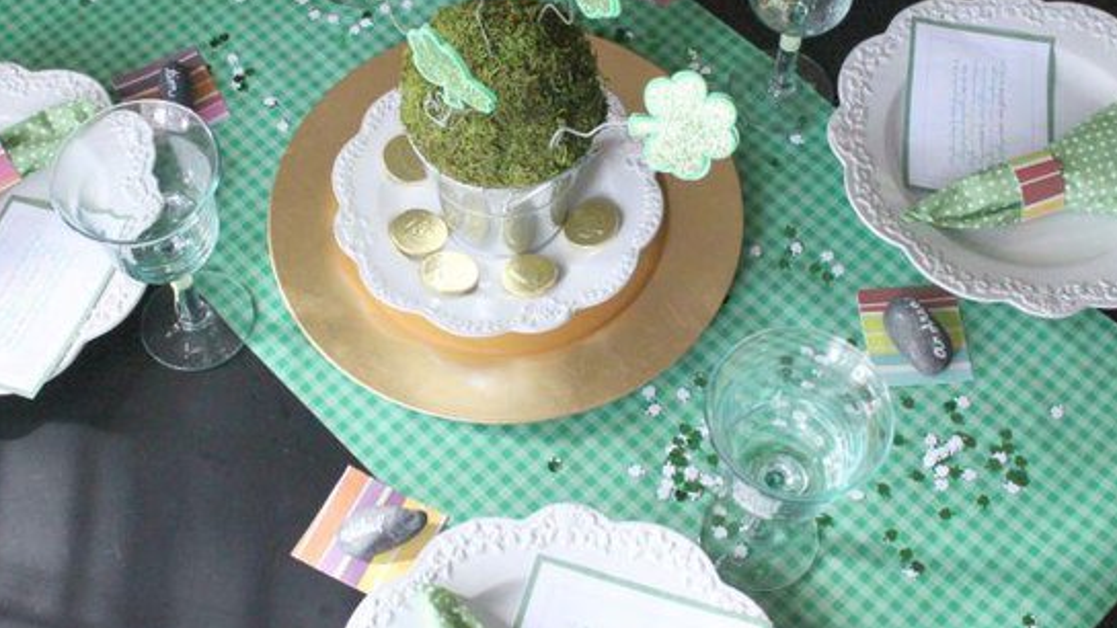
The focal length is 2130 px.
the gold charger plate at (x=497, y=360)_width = 29 cm
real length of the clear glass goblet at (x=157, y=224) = 18 cm
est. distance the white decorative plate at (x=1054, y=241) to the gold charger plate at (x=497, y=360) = 38 cm
